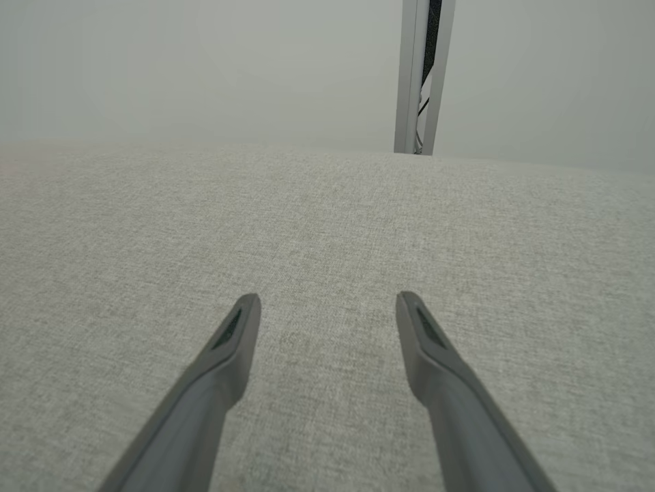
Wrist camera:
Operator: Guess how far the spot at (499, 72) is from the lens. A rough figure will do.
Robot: 46 centimetres
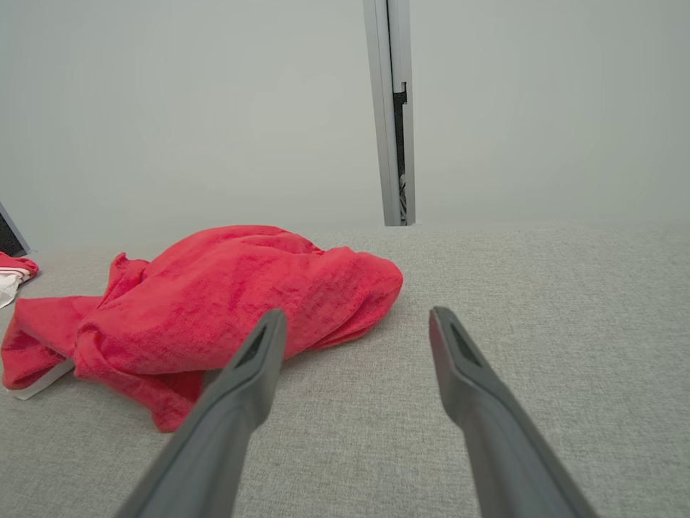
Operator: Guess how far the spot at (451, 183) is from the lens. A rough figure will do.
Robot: 66 centimetres
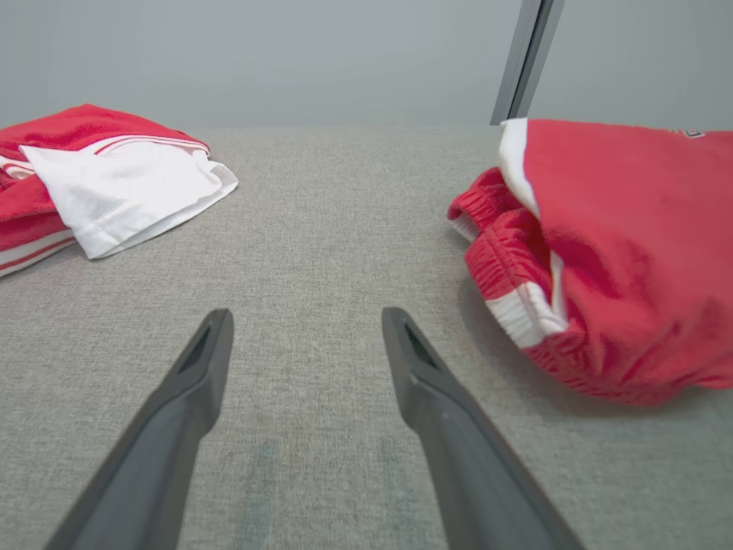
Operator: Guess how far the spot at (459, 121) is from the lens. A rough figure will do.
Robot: 67 centimetres
